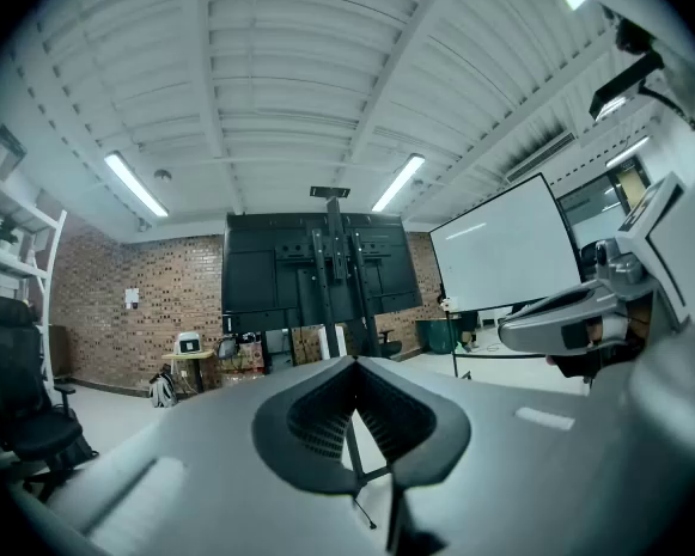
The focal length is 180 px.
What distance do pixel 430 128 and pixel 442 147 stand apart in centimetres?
43.0

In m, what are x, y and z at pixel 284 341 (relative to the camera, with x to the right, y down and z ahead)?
(-0.783, 0.788, 2.118)

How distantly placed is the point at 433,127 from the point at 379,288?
2.075m

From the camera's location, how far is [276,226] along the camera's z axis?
3.262 ft

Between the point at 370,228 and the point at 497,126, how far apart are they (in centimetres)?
240.3

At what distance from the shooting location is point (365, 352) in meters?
2.379

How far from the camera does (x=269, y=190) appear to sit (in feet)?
7.912

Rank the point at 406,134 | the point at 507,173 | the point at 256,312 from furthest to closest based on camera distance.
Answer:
the point at 507,173 > the point at 406,134 > the point at 256,312

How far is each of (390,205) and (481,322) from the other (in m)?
3.476

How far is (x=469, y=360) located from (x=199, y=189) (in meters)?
4.452

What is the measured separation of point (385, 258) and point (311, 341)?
1.973 metres

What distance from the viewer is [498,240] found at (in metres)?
1.195

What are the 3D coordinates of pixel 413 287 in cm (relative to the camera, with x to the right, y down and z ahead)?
(42.8, 6.5, 113.3)

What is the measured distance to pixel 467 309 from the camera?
1.465 meters

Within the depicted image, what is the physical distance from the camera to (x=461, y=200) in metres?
3.098

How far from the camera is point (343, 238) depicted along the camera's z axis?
0.984m

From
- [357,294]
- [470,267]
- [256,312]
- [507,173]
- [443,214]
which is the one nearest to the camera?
[256,312]

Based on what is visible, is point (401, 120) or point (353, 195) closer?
point (401, 120)

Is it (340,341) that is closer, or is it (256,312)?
(256,312)

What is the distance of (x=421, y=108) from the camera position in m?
1.352

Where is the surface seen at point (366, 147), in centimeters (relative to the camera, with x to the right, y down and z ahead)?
(22.6, -158.8, 188.2)

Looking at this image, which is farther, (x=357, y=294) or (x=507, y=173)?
(x=507, y=173)

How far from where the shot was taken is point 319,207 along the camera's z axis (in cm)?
307.9
